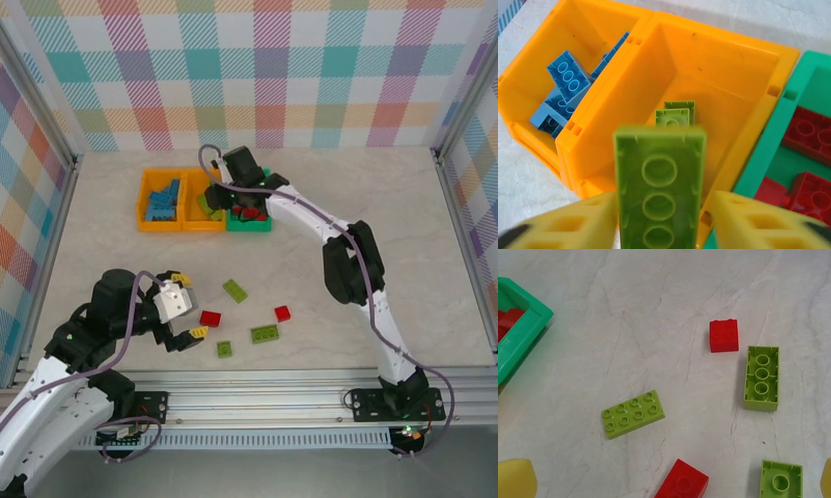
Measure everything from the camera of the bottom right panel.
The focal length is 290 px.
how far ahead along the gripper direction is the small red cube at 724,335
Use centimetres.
Around 23.3 centimetres to go.
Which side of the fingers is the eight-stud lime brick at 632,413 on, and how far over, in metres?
I'd say 0.046 metres left.
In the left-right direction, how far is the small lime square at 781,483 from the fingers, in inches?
Probably 3.3 inches right.
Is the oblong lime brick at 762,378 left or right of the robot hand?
That's right.
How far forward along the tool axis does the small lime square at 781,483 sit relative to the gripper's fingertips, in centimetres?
Looks like 9.6 centimetres.
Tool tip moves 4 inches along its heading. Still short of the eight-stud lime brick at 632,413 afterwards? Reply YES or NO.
YES
